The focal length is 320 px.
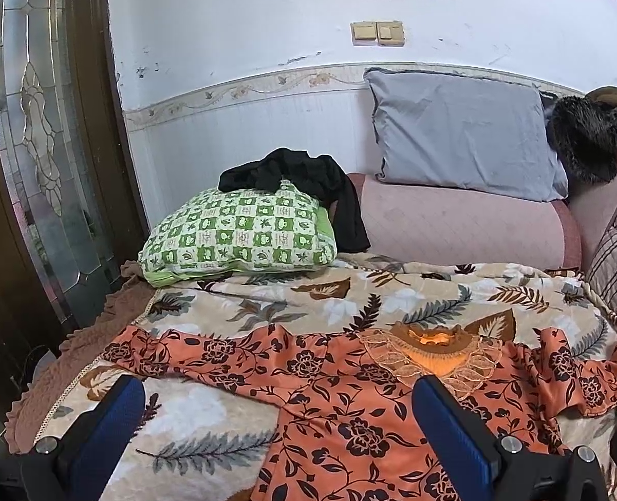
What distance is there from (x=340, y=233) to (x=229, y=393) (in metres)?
0.524

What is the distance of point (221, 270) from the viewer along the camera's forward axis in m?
0.766

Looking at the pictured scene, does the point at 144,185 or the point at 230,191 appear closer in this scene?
the point at 230,191

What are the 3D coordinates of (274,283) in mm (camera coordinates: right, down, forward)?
(-84, 80, 767)

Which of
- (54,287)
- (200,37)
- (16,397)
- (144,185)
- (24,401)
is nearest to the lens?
(24,401)

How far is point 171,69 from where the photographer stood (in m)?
1.049

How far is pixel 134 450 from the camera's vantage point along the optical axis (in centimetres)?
34.4

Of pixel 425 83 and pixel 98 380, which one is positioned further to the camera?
pixel 425 83

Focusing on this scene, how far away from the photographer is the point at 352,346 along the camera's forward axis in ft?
1.804

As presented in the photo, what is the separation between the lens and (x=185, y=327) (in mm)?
637

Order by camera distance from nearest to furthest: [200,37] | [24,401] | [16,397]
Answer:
[24,401] < [16,397] < [200,37]

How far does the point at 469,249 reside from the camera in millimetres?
769

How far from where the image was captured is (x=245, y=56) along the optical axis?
38.61 inches

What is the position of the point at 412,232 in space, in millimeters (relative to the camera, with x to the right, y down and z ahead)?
(277, -52, 809)

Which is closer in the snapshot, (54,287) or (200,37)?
(54,287)

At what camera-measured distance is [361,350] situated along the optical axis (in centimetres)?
53.4

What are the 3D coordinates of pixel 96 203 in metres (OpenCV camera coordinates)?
(-0.814, -0.210, 1.017)

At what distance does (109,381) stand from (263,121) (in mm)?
965

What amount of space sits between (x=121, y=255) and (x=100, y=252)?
0.118 m

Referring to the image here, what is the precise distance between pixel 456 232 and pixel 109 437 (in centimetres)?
85.4

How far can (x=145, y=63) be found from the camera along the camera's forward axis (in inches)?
41.41

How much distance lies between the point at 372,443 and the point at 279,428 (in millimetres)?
133

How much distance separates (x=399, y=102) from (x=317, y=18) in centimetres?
42.6
